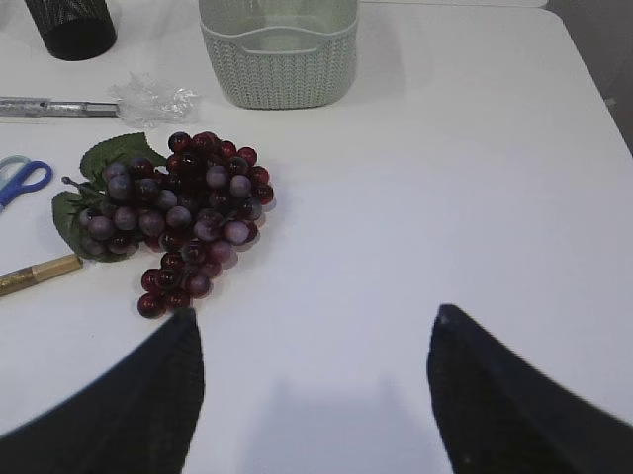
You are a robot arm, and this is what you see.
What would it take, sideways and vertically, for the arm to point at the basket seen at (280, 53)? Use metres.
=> left: 0.023 m, up: 0.026 m
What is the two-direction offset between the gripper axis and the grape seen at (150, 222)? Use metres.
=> left: 0.119 m, down: 0.082 m
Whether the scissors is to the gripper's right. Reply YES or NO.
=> NO
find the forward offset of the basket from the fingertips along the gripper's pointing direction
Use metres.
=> 0.366 m
